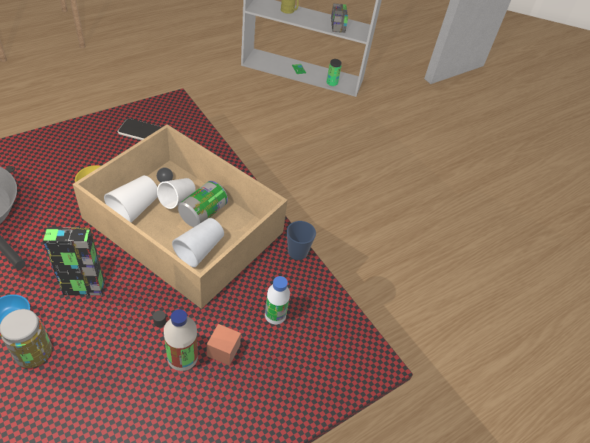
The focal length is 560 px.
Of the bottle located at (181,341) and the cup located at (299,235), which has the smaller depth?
bottle
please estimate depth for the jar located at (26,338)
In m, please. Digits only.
1.04
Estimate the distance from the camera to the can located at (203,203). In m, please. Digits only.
1.35
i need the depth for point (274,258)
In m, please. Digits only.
1.36
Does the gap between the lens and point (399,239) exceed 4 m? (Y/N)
N
